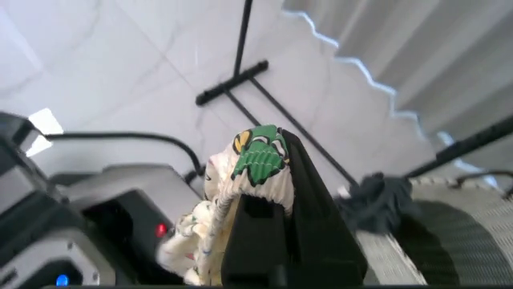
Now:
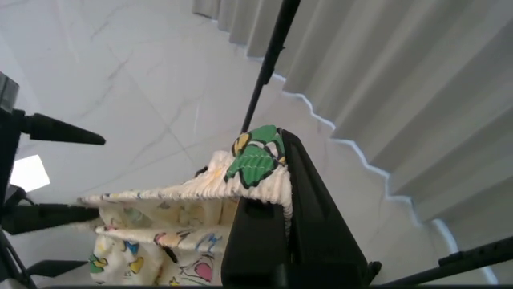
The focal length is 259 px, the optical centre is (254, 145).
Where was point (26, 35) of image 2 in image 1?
out of view
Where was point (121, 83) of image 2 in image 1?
[108, 12]
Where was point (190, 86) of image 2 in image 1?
[182, 11]
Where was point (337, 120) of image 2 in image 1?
[341, 38]
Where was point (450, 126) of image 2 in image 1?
[463, 27]
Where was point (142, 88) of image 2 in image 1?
[131, 17]
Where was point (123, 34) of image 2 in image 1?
out of view
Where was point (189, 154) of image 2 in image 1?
[188, 81]
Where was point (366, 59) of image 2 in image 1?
out of view
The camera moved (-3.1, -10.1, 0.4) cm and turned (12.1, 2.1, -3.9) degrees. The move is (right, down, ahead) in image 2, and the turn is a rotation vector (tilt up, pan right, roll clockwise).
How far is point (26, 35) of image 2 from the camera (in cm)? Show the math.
In image 1: out of view, so can't triangulate
Depth ~ 126.9 cm
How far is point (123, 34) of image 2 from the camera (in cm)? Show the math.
In image 1: out of view, so can't triangulate
Depth ~ 150.4 cm
